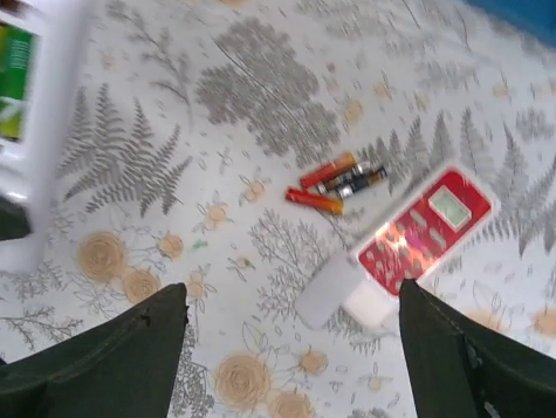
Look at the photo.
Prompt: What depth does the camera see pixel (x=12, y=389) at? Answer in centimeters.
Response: About 6.6 centimeters from the camera.

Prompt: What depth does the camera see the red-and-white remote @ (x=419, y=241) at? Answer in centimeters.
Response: About 31.6 centimeters from the camera.

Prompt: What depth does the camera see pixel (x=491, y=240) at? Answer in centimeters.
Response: About 32.7 centimeters from the camera.

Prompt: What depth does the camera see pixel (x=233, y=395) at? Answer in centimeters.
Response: About 33.7 centimeters from the camera.

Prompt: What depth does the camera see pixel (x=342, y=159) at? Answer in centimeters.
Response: About 34.1 centimeters from the camera.

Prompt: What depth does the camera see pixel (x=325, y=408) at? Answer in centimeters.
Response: About 32.7 centimeters from the camera.

